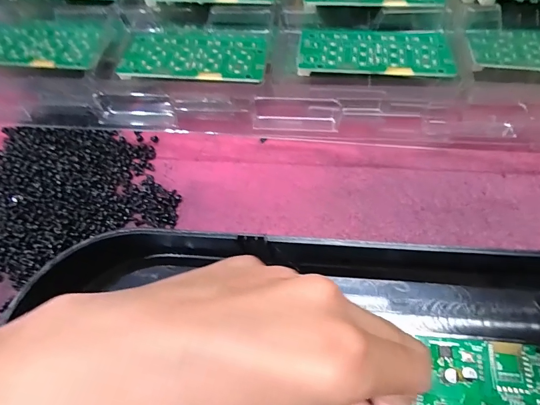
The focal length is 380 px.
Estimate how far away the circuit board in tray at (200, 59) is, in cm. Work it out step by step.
Edge pixels: (124, 52), (266, 58)
Actual size ≈ 9.5 cm
Apparent size = √((266 − 124)² + (58 − 52)²) = 142 px
Depth = focal length × actual size ÷ apparent size = 380 × 9.5 ÷ 142 = 25.4 cm
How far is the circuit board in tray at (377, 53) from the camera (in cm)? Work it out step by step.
Edge pixels: (298, 52), (452, 54)
Actual size ≈ 10.0 cm
Apparent size = √((452 − 298)² + (54 − 52)²) = 154 px
Depth = focal length × actual size ÷ apparent size = 380 × 10.0 ÷ 154 = 24.7 cm
